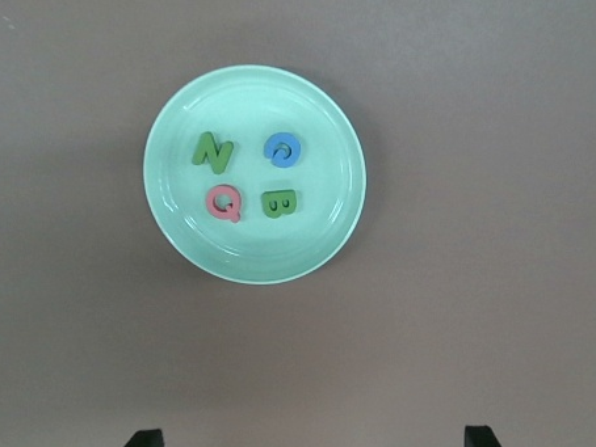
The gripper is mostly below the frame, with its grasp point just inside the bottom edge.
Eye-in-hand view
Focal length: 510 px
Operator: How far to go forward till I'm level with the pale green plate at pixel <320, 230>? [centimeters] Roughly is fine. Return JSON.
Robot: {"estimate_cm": 33}
